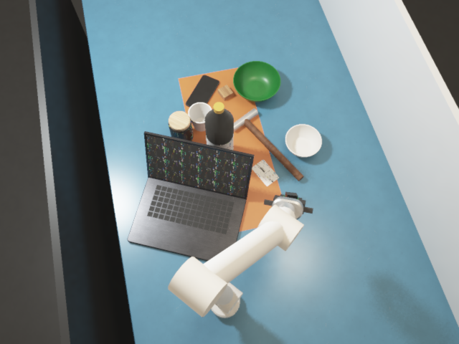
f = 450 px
Could you tell me how far apart the bowl at pixel (257, 81) and the phone at pixel (203, 90) really are?

It's about 0.20 m.

Compute the depth of the cup at pixel (199, 115) in camera coordinates.

Around 1.60 m.

Tell me how far into the scene the phone at pixel (203, 90) sits, measured from the camera.

1.65 m from the camera.

The jar at pixel (181, 125) is how far from the camera?

Close to 1.47 m.

the camera and the bowl at pixel (257, 81) more than 1 m apart? (yes/no)

yes

